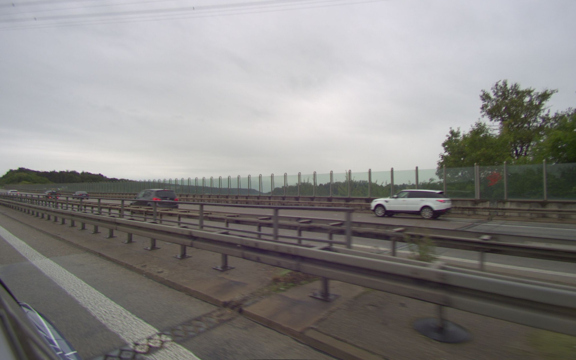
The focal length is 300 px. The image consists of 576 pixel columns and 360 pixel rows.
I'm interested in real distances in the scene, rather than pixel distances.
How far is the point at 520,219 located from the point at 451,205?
485 centimetres

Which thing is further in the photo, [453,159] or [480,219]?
[453,159]

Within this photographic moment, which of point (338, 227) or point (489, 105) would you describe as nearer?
point (338, 227)

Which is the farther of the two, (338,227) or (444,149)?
(444,149)

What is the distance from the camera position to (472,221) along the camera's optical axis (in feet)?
54.5

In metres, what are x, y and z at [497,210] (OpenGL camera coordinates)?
(13.65, -1.94, -19.06)

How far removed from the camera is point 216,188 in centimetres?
4117

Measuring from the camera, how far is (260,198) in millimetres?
35589

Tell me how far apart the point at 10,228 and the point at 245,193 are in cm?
2547

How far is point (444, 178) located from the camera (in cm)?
2652

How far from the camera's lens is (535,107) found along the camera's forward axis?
35.2 metres

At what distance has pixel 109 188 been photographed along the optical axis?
227ft

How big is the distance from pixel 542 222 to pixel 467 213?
15.3ft

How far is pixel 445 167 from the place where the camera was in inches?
988

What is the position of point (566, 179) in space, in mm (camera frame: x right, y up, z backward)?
(20636, -26, -21840)

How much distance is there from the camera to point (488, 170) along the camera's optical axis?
2328cm

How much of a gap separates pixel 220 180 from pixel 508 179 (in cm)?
3182

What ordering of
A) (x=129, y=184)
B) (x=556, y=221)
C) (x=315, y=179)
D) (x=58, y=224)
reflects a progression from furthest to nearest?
(x=129, y=184) → (x=315, y=179) → (x=556, y=221) → (x=58, y=224)

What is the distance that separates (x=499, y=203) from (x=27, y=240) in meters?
24.9

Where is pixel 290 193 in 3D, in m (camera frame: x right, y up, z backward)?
(0.87, -1.76, -38.41)

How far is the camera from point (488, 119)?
42182 mm

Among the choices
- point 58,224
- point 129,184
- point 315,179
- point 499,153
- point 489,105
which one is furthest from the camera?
point 129,184

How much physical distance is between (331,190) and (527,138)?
22.9 metres
